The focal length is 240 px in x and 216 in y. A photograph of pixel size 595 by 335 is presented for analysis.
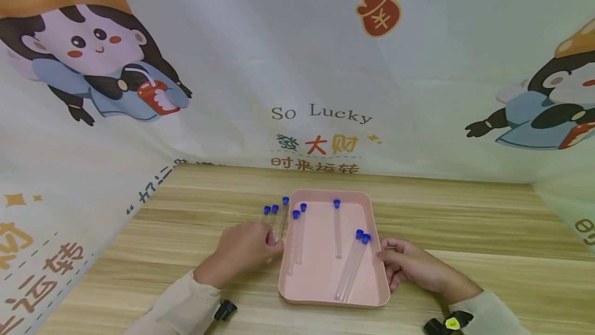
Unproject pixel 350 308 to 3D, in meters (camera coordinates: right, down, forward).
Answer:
(0.078, 0.268, 0.409)

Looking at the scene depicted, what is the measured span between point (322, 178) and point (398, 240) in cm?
27.2

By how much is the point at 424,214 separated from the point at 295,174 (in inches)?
13.57

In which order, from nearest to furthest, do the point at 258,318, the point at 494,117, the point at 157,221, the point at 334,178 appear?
the point at 258,318 → the point at 494,117 → the point at 157,221 → the point at 334,178

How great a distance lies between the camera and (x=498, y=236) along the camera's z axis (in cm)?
50.8

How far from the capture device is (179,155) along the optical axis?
27.00 inches

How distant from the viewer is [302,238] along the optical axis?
20.64 inches

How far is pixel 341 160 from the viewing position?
636 millimetres

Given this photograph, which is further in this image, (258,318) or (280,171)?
(280,171)

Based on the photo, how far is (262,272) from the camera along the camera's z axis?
471 millimetres

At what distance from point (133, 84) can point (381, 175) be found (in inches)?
23.95

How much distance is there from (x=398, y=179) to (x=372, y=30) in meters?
0.427

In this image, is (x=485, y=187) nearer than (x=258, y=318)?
No

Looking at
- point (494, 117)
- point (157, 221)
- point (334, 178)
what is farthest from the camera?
point (334, 178)

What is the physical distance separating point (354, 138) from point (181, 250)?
46.6 centimetres

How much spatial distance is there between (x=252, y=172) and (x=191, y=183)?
0.547 ft

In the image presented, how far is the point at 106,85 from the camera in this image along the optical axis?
1.438 feet

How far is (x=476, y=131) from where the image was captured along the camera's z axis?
0.475 metres

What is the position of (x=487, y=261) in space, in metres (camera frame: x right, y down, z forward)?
(0.356, 0.207, 0.469)

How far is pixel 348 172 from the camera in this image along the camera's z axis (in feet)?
2.248

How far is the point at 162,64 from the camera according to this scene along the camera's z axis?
45.0cm

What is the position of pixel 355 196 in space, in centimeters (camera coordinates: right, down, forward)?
(12.7, 8.2, 59.9)
